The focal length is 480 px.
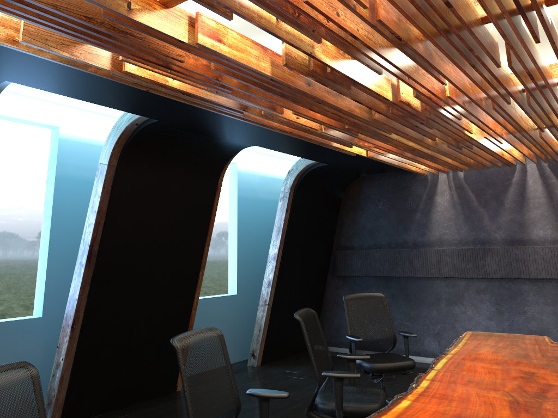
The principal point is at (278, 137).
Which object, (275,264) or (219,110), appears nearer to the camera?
(219,110)

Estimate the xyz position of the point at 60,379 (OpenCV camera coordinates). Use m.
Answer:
(-2.23, 2.47, 4.87)

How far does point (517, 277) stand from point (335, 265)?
303cm

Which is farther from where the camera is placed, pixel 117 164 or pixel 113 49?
pixel 117 164

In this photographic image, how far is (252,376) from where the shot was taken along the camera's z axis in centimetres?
679

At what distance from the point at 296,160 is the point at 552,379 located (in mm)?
6773

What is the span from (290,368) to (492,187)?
4.16 metres

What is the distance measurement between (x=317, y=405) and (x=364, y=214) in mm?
5050

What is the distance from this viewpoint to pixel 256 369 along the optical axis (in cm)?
724

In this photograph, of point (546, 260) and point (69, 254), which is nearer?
point (69, 254)

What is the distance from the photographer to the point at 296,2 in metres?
2.41

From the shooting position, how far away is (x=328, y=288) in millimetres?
8740

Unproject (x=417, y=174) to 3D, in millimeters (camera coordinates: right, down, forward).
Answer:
(2356, 639, 8118)

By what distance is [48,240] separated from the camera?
5.62 meters

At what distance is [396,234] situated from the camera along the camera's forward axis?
815 centimetres

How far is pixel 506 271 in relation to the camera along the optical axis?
703 cm

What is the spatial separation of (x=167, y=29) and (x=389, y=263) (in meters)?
6.56

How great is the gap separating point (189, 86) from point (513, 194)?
5621 mm

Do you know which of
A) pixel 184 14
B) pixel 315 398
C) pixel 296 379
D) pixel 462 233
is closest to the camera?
pixel 184 14

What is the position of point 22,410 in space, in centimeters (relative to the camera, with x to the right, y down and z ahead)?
(-116, 124, 217)

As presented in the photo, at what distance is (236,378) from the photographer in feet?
22.1

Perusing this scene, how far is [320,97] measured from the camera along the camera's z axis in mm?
3859

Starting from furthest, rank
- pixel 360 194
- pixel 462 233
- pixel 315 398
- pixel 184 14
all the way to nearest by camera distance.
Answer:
1. pixel 360 194
2. pixel 462 233
3. pixel 315 398
4. pixel 184 14
